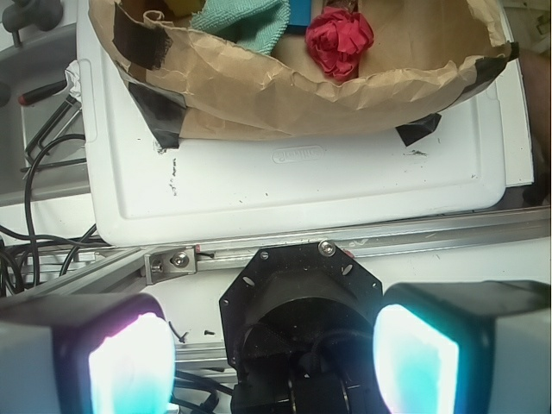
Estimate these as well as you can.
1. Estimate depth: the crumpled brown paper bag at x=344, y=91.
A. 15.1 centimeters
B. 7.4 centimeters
A
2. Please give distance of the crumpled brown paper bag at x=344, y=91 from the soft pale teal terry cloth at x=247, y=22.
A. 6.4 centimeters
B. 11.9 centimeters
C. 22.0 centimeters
B
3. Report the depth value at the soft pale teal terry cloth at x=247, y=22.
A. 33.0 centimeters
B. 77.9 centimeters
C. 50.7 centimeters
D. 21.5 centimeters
D
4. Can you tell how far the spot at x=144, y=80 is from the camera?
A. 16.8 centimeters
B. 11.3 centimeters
A
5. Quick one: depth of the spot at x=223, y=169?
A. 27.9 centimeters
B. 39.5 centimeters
A
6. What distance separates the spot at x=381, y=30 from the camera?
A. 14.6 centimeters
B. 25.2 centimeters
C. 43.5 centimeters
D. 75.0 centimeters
B
